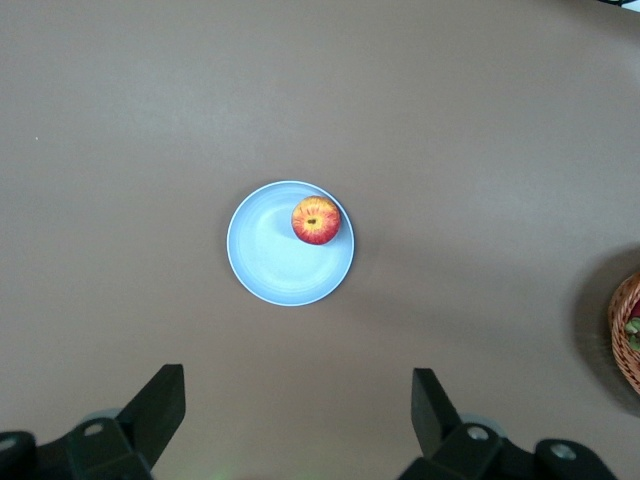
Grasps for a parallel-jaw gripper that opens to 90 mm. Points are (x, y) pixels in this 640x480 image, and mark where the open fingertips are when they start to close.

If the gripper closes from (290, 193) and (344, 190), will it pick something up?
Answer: No

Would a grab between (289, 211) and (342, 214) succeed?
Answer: Yes

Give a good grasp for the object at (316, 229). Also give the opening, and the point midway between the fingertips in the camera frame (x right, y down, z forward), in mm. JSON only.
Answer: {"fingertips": [[286, 219], [345, 220]], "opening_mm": 90, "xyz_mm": [-11, -37, 594]}

